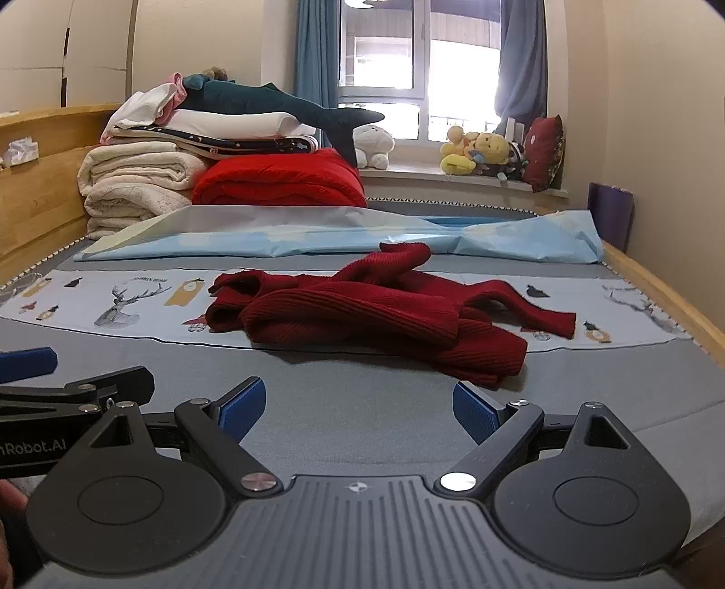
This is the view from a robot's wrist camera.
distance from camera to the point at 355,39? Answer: The distance between the lens and the point at 355,39 is 193.2 cm.
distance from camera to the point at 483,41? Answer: The distance between the lens and the point at 483,41 is 180.5 cm.
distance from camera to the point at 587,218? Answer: The distance between the lens and the point at 587,218 is 93.5 cm.
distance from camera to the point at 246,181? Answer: The distance between the lens and the point at 246,181 is 100.3 cm.
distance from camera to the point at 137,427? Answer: The distance between the lens and the point at 137,427 is 6.9 cm.
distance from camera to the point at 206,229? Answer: The distance between the lens and the point at 206,229 is 103.0 cm.
